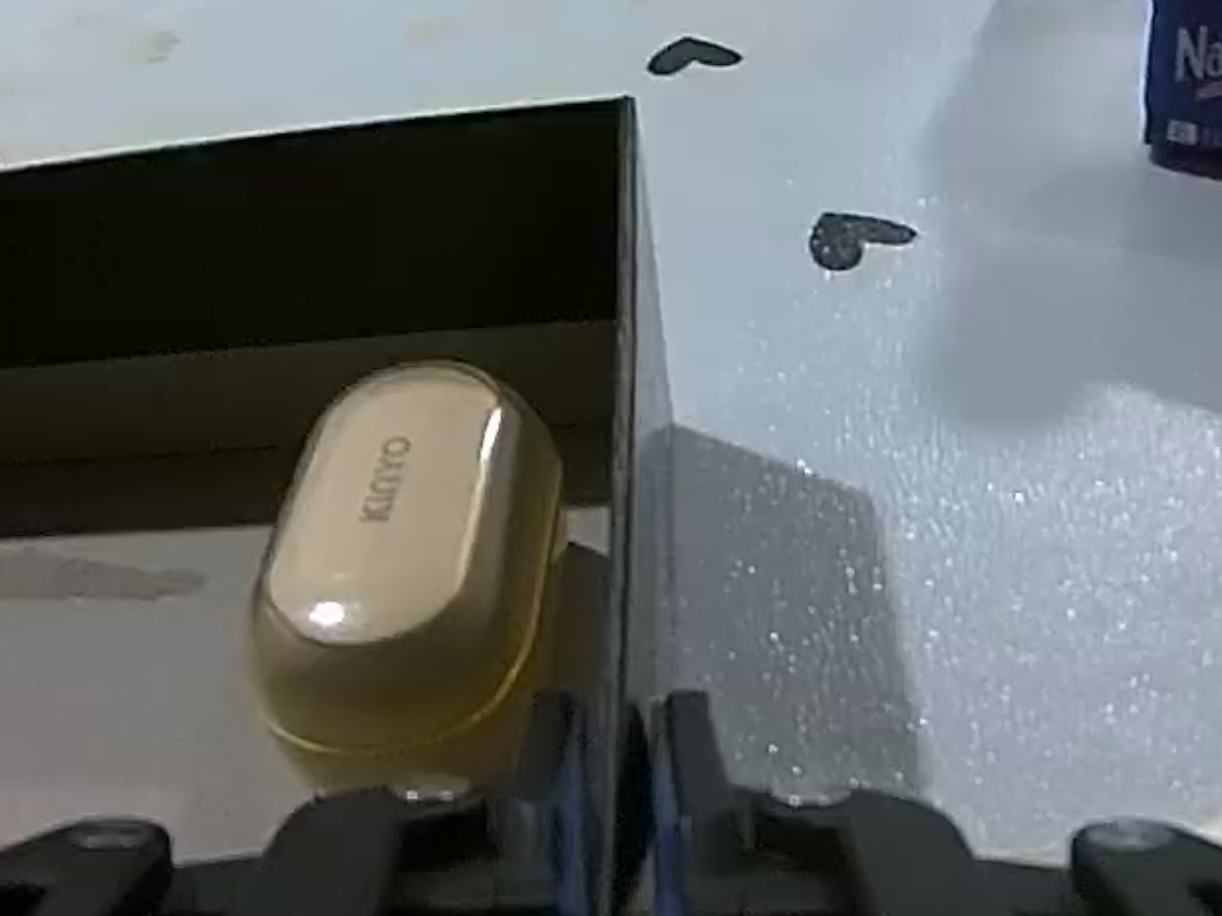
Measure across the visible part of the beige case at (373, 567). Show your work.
Physical size ≈ 4.1 cm
Edges: (267, 549), (551, 599)
Size in pixels = √((551 − 267)² + (599 − 549)²) = 288 px
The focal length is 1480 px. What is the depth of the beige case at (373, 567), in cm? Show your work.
Distance = focal length × physical size / size in pixels = 1480 × 4.1 / 288 = 21.1 cm
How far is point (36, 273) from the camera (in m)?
0.27
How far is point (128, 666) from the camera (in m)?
0.24
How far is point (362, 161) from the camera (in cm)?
25.4
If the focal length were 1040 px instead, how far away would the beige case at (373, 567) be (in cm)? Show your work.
Distance = focal length × physical size / size in pixels = 1040 × 4.1 / 288 = 14.8 cm
